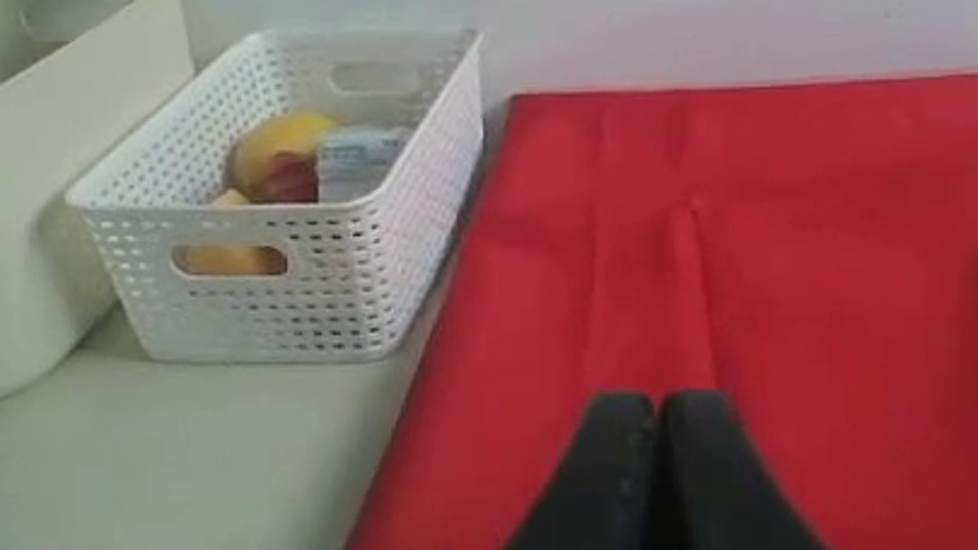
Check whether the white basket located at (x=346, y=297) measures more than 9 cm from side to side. Yes.
